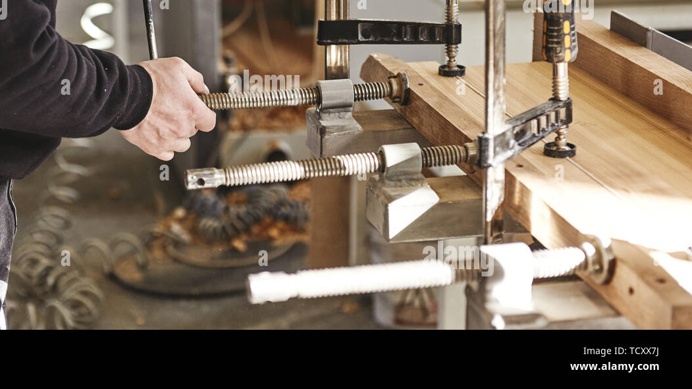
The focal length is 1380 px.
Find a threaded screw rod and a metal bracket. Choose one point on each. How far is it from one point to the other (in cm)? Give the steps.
Threaded screw rod: pixel (393, 277), depth ≈ 113.0 cm
Metal bracket: pixel (387, 31), depth ≈ 144.2 cm
Difference in the image plane ≈ 22.2 cm
Depth difference = 144.2 − 113.0 = 31.2 cm
Total distance = √(difference in the image plane² + depth difference²) = √(22.2² + 31.2²) = 38.3 cm
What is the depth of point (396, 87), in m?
1.49
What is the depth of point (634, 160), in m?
1.30
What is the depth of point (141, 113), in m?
1.34
